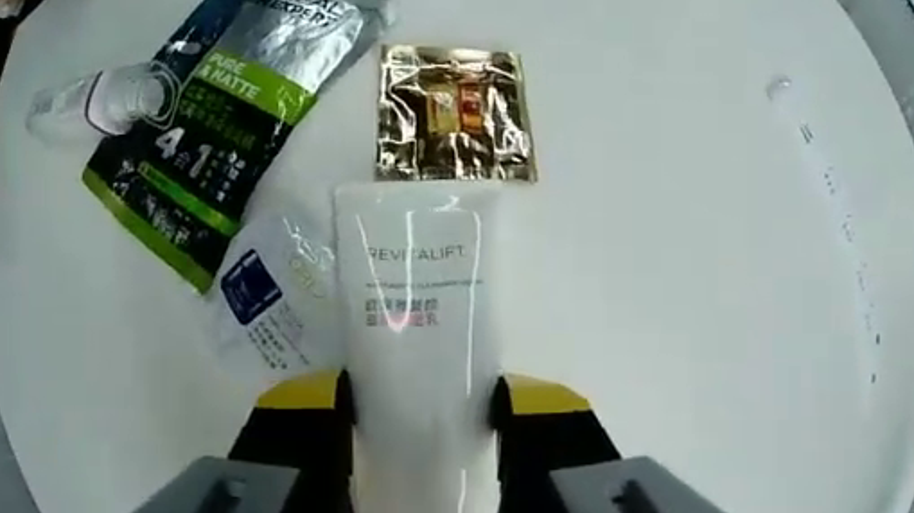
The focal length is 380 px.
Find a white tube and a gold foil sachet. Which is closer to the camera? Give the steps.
White tube: at (417, 320), depth ~ 11.4 cm
Gold foil sachet: at (457, 110), depth ~ 15.2 cm
Comparison: 11.4 < 15.2
Closer: white tube
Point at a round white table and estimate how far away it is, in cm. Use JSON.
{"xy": [683, 104], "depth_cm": 16.0}
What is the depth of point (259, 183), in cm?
14.0
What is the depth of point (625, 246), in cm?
13.8
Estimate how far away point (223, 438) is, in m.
0.112
